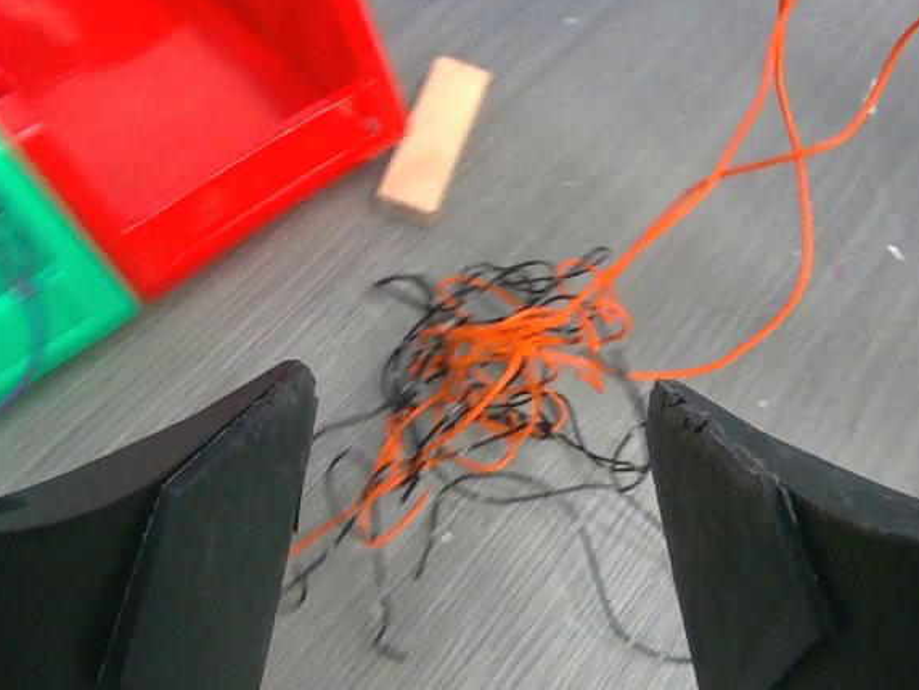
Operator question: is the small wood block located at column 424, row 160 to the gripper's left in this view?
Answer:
yes
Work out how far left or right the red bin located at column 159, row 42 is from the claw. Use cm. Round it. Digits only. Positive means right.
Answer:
-14
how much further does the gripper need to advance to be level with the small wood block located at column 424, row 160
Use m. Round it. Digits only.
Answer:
0.15
